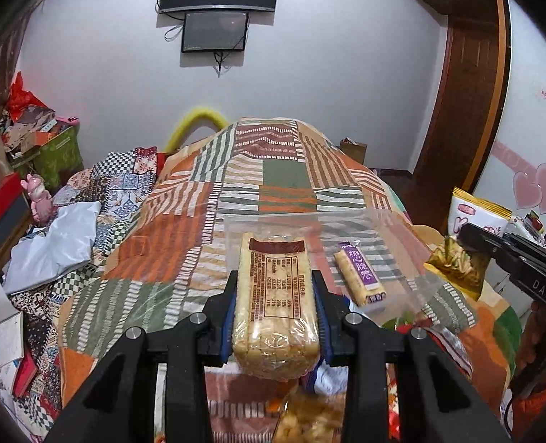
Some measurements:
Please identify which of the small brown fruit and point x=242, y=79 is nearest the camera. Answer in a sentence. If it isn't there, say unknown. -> unknown
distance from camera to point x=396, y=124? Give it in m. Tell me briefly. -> 1.740 m from the camera.
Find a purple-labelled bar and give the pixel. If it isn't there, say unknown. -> x=361, y=275
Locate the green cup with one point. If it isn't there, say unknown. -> unknown
